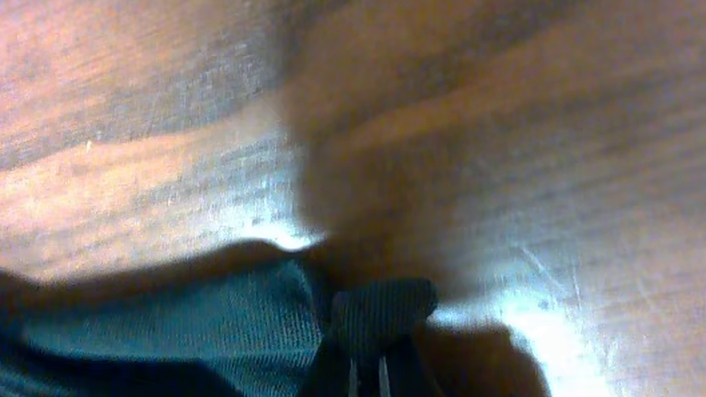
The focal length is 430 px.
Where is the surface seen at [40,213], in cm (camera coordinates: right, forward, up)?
(-7.3, 10.3, -0.3)

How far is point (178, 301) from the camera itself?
10.2 centimetres

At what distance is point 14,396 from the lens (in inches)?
4.56

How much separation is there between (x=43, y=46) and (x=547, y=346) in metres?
0.120

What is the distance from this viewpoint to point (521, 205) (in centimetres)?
8.1

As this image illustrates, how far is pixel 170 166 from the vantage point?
3.57 inches

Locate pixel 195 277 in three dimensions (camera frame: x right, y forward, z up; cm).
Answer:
(-3.7, 10.3, -1.8)

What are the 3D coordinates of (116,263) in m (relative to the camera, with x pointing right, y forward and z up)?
(-0.057, 0.106, -0.016)

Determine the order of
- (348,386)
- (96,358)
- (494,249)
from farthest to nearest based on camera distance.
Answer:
(96,358), (494,249), (348,386)

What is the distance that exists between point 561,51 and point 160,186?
3.20 inches

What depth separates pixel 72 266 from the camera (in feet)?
0.358

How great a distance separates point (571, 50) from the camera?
6.7cm

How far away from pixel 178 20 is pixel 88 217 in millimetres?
53

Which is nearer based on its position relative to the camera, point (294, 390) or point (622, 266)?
point (622, 266)

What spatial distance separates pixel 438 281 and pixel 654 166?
45 mm

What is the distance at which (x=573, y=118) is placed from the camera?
72mm

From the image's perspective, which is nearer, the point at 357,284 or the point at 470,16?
the point at 470,16

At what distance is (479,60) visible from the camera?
0.070 m

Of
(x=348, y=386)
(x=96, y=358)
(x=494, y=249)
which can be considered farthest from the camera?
(x=96, y=358)

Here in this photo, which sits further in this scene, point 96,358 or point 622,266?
point 96,358

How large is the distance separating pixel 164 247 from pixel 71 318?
35 mm

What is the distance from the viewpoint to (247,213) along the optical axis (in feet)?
0.303

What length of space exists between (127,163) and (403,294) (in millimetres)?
64
